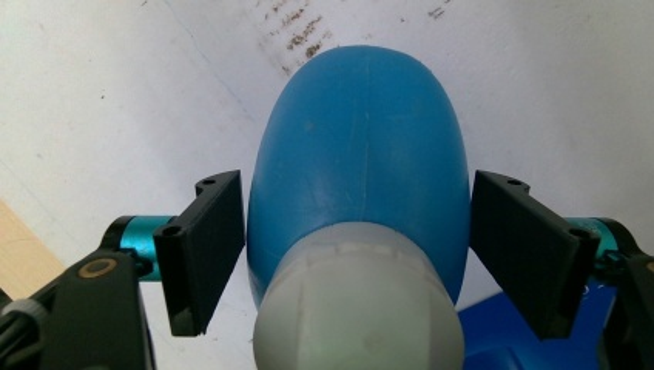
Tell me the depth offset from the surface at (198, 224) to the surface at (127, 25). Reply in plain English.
The surface at (127, 25) sits 141 mm further back.

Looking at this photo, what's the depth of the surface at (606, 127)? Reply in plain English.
218 mm from the camera.

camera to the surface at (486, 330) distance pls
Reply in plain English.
The camera is 227 mm from the surface at (486, 330).

